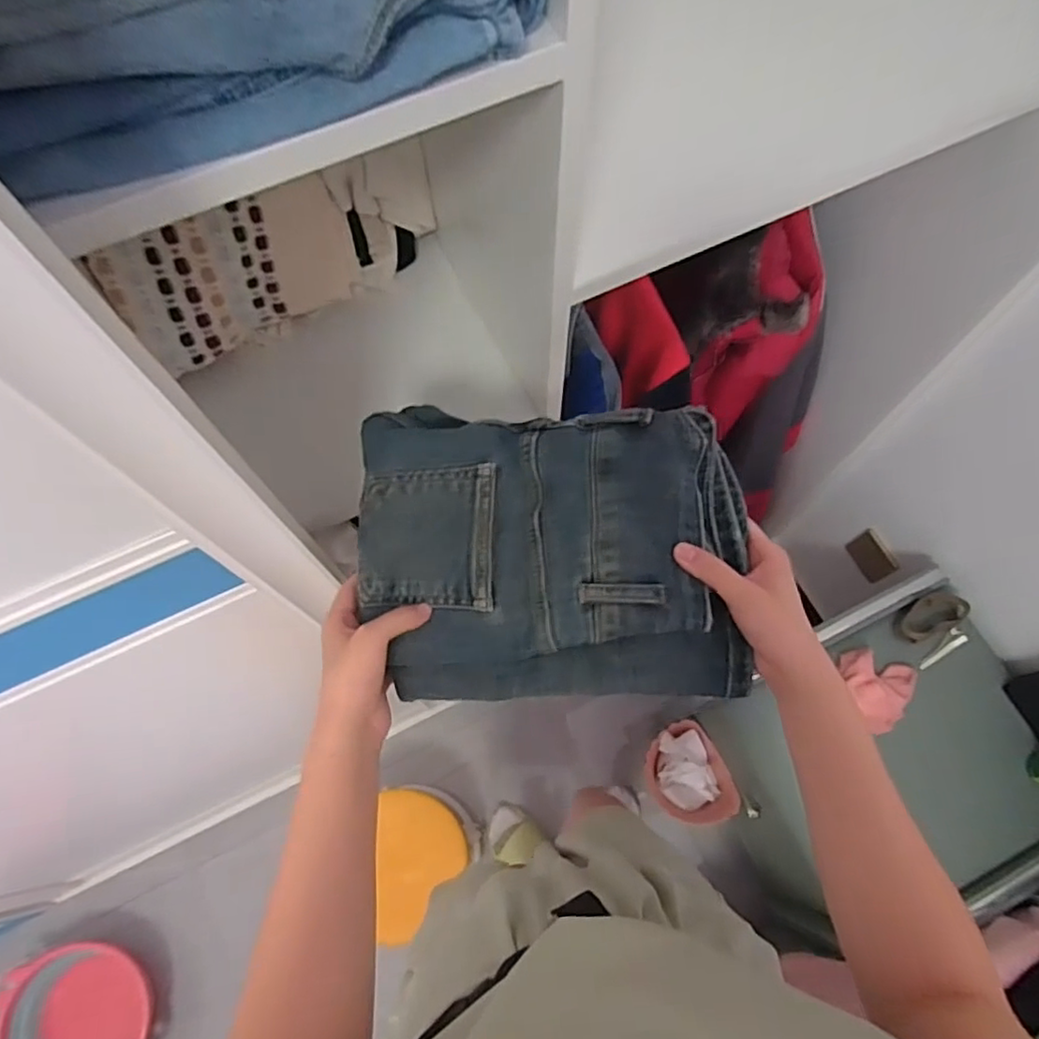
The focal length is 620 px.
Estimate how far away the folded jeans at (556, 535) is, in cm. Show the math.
Endpoints: (357, 552), (749, 552)
Actual size ≈ 28.6 cm
Apparent size = 749 - 357 = 392 px
Distance = focal length * actual size / apparent size = 620 * 28.6 / 392 = 45.2 cm
